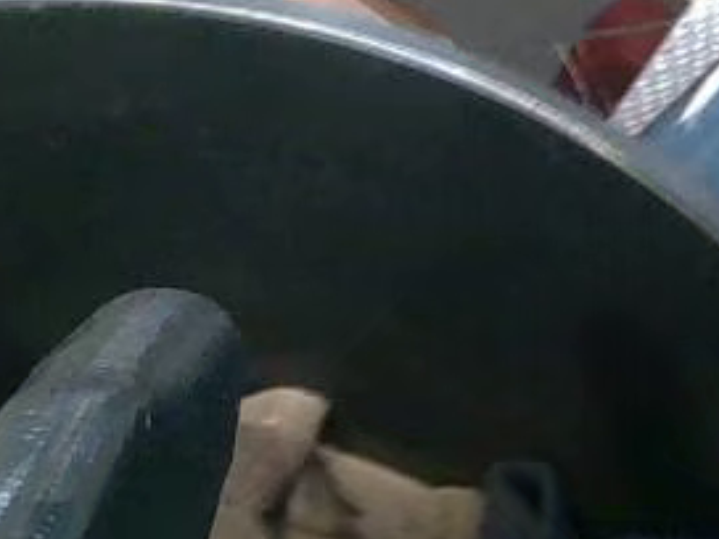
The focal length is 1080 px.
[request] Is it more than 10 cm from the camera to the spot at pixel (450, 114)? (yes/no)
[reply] Yes.
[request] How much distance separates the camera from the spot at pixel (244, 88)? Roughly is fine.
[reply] 25 cm.
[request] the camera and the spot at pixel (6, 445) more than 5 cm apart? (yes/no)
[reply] Yes.
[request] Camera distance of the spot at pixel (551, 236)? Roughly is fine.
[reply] 25 cm.
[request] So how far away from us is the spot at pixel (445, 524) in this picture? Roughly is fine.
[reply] 33 cm.
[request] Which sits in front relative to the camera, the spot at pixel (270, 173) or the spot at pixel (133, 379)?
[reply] The spot at pixel (133, 379).
